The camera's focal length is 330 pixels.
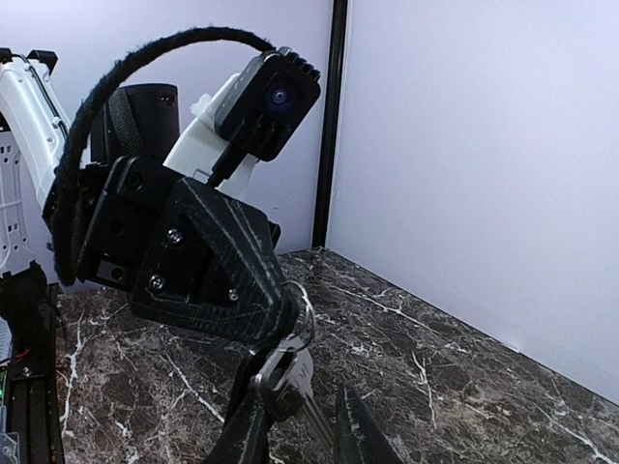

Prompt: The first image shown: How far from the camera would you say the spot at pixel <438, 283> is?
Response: Around 68.7 cm.

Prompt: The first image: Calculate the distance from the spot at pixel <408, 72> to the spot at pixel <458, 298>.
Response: About 51.7 cm.

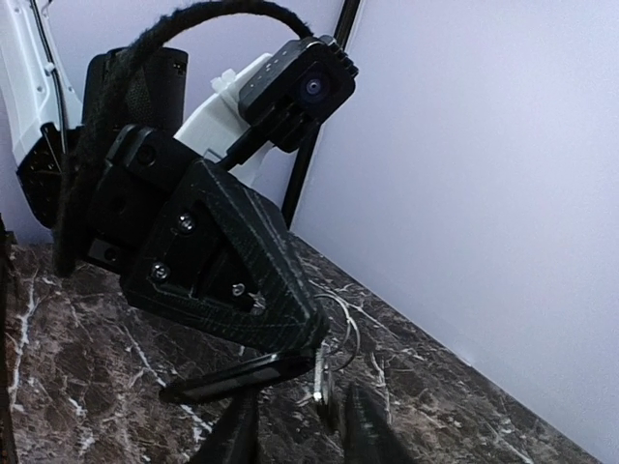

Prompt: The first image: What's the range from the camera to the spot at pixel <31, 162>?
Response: Depth: 23.6 cm.

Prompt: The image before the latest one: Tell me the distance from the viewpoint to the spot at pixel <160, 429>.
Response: It's roughly 32.7 cm from the lens.

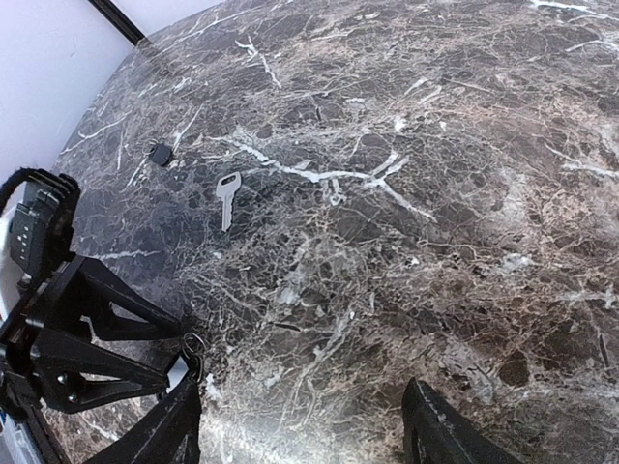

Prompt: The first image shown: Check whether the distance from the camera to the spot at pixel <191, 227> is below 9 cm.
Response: Nope.

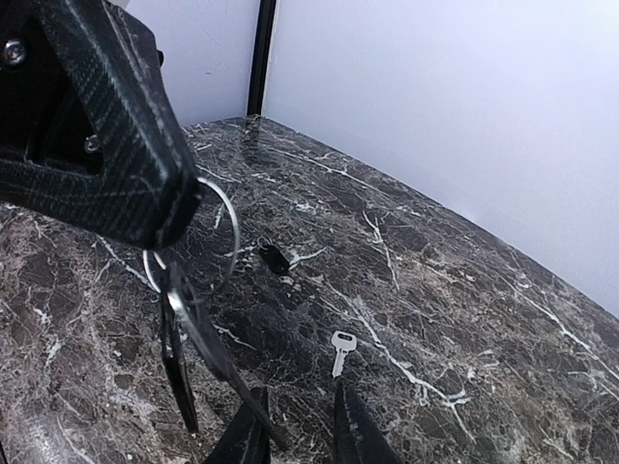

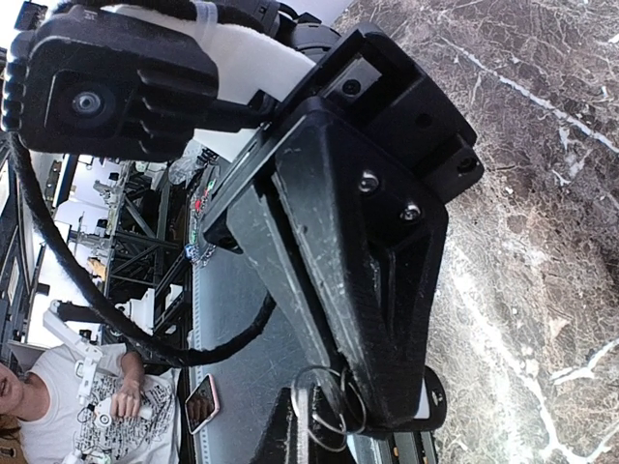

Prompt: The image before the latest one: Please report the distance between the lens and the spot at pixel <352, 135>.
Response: Maybe 71.2 cm.

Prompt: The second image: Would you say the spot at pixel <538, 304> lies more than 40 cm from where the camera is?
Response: Yep.

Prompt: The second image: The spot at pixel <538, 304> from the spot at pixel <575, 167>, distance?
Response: About 25.8 cm, straight-line.

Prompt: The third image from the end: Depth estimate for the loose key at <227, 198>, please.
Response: Maybe 25.5 cm.

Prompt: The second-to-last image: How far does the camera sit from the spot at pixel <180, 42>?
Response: Around 63.1 cm.

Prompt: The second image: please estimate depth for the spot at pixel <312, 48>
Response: Approximately 12.5 cm.

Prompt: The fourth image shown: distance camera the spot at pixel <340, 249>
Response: Somewhere near 42.3 cm.

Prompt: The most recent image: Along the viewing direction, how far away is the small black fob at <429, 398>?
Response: Its depth is about 8.6 cm.

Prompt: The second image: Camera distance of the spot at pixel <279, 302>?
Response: Around 9.1 cm.

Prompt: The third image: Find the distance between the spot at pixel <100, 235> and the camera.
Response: Somewhere near 33.4 cm.

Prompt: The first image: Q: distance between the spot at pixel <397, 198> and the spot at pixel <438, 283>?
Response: My estimate is 22.0 cm.

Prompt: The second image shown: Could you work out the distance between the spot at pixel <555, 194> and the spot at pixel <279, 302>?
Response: roughly 60.4 cm

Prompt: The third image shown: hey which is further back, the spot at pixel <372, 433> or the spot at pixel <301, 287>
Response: It's the spot at pixel <301, 287>.

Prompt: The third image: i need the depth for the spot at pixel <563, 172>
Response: 14.8 cm, roughly.

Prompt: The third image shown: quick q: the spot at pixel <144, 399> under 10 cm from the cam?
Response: Nope.

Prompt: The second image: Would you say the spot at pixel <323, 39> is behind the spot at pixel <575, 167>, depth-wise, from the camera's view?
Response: Nope.

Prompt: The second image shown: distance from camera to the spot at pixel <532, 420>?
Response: Close to 43.7 cm.

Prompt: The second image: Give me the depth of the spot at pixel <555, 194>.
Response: The depth is 46.9 cm.

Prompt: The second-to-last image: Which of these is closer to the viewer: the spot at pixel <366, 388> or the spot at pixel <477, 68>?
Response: The spot at pixel <366, 388> is in front.

